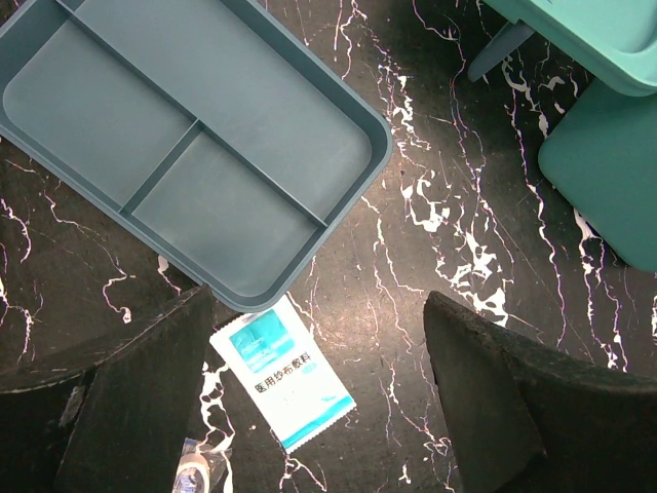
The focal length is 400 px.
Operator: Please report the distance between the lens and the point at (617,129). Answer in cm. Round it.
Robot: Roughly 25 cm.
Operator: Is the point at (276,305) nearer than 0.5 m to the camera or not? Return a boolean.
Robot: True
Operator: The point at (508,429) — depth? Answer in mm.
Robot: Roughly 81 mm.
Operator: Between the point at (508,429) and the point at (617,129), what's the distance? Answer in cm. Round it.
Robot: Roughly 25 cm.
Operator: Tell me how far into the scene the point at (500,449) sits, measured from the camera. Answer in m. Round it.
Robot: Roughly 0.08 m.
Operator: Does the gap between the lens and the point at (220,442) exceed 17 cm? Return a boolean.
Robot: True
